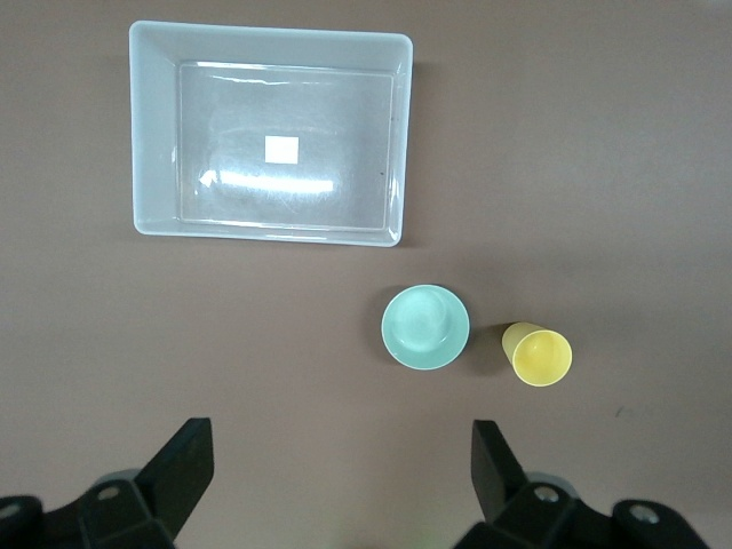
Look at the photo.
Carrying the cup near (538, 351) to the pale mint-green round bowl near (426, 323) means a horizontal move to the left in the frame.
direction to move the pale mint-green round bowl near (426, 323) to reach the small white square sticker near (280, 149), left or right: left
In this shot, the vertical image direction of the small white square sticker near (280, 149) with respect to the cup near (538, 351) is up.
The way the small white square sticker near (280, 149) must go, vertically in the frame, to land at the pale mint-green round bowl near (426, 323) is down.
